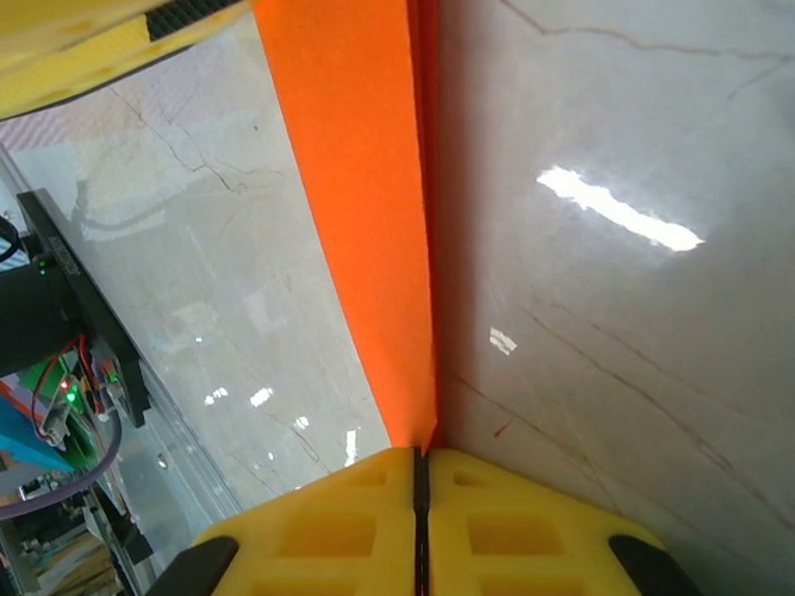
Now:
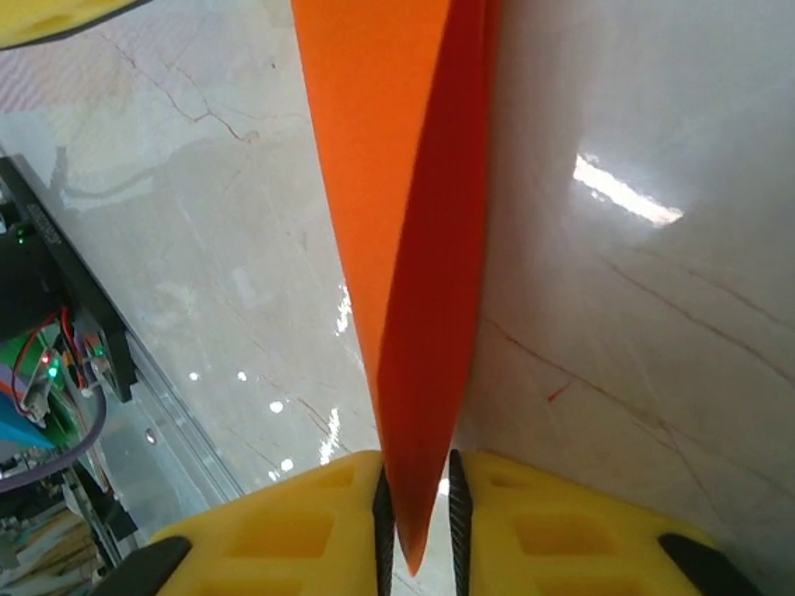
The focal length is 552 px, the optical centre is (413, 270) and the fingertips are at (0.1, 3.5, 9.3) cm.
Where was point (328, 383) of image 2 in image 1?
[315, 414]
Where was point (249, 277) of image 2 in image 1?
[245, 314]
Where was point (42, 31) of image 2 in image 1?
[47, 101]
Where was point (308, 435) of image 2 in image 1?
[301, 463]
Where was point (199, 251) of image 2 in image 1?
[201, 286]
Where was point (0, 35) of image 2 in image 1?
[5, 110]
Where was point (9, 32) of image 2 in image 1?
[13, 107]
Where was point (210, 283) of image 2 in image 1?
[211, 317]
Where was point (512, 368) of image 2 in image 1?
[464, 405]
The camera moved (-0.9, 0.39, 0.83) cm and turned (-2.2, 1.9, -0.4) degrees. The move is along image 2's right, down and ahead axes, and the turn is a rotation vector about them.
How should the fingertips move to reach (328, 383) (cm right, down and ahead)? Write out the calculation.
Match in image 1: (315, 414)
Lens distortion: small
Corrected for the turn = (315, 414) rotated by (2.2, -1.9, 0.4) degrees = (296, 392)
Parallax in x = 296 − 328 = -32 px
Pixels from centre = 296 − 413 = -117 px
Depth = (focal length × move right − pixels from centre × move ahead) ÷ parallax = (552 × (-0.9) − (-117) × 0.83) ÷ (-32) = (-496.8 − (-97.11)) ÷ (-32) = -399.69 ÷ (-32) = 12.5 cm
Right of the camera = (x − centre x) × depth ÷ focal length = (328 − 413) × 12.5 ÷ 552 = -1.9 cm
Down from the camera = (y − centre y) × depth ÷ focal length = (383 − 270) × 12.5 ÷ 552 = 2.6 cm
From the fingertips = (right, down, depth) − fingertips = (-1.9, 2.6, 12.5) − (0.1, 3.5, 9.3) = (-2.0, -0.9, 3.2) cm
Between the fingers? no
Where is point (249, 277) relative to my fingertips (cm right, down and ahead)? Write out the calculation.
Match in image 1: (245, 314)
Lens distortion: small
Corrected for the turn = (245, 314) rotated by (2.2, -1.9, 0.4) degrees = (225, 292)
Parallax in x = 225 − 249 = -24 px
Pixels from centre = 225 − 413 = -188 px
Depth = (focal length × move right − pixels from centre × move ahead) ÷ parallax = (552 × (-0.9) − (-188) × 0.83) ÷ (-24) = (-496.8 − (-156.04)) ÷ (-24) = -340.76 ÷ (-24) = 14.2 cm
Right of the camera = (x − centre x) × depth ÷ focal length = (249 − 413) × 14.2 ÷ 552 = -4.2 cm
Down from the camera = (y − centre y) × depth ÷ focal length = (277 − 270) × 14.2 ÷ 552 = 0.2 cm
From the fingertips = (right, down, depth) − fingertips = (-4.2, 0.2, 14.2) − (0.1, 3.5, 9.3) = (-4.3, -3.3, 4.9) cm
Between the fingers? no
